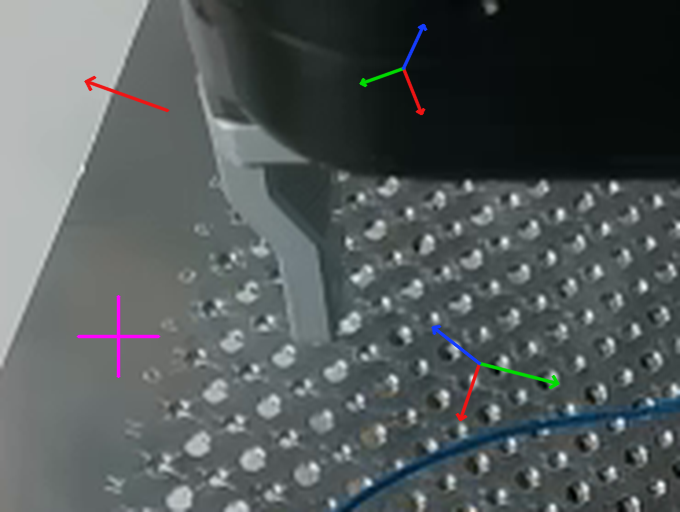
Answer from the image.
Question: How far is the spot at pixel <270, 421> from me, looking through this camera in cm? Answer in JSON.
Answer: {"answer_cm": 40.9}

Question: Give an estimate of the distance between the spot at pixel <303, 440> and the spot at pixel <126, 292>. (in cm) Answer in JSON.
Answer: {"answer_cm": 8.5}

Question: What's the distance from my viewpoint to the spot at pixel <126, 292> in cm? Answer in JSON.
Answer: {"answer_cm": 42.0}

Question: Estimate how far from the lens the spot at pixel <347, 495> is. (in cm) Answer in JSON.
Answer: {"answer_cm": 40.2}

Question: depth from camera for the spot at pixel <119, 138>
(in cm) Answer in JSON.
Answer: {"answer_cm": 44.1}

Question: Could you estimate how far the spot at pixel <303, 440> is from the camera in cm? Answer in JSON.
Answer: {"answer_cm": 40.8}

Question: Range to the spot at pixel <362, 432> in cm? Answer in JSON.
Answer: {"answer_cm": 41.1}

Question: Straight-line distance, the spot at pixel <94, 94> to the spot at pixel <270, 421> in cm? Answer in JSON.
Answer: {"answer_cm": 15.5}

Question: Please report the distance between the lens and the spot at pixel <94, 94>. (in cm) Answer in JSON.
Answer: {"answer_cm": 46.3}

